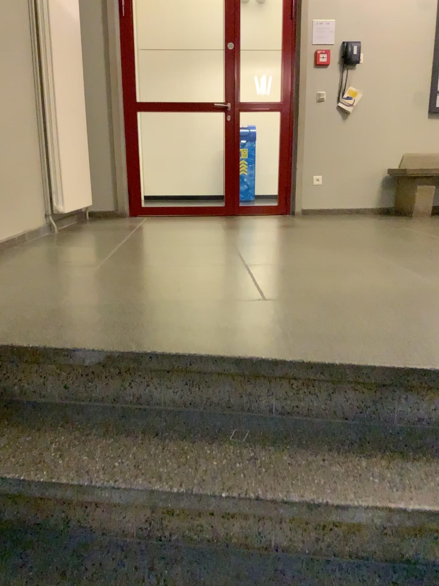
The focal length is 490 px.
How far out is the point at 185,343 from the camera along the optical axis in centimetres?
133

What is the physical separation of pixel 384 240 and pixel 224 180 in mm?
2185

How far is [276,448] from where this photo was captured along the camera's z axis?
1142 mm

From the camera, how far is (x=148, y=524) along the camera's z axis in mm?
1086

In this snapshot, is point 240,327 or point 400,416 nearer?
point 400,416

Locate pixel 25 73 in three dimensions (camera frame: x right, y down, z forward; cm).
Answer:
(-126, -139, 319)

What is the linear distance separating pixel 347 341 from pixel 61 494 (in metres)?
0.82

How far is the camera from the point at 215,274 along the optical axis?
216 cm

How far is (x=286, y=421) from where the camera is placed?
1260 millimetres

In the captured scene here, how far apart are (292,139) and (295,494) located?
4335 mm

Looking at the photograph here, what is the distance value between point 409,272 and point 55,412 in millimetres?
1633

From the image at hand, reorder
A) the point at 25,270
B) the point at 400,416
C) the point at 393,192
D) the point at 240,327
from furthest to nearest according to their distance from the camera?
the point at 393,192, the point at 25,270, the point at 240,327, the point at 400,416

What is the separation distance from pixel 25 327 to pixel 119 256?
120cm

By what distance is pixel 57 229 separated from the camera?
3.74 metres

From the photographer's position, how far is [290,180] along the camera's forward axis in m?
4.91

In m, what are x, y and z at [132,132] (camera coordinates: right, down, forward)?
(-0.85, -1.53, 4.84)

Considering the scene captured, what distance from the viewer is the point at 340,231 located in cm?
369

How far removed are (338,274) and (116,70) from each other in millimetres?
3582

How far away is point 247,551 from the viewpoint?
104 centimetres

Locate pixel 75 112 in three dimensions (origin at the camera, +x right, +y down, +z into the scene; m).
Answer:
(-1.23, -1.49, 4.18)

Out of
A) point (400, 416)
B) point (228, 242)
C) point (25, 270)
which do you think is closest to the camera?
point (400, 416)

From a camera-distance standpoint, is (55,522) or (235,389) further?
(235,389)
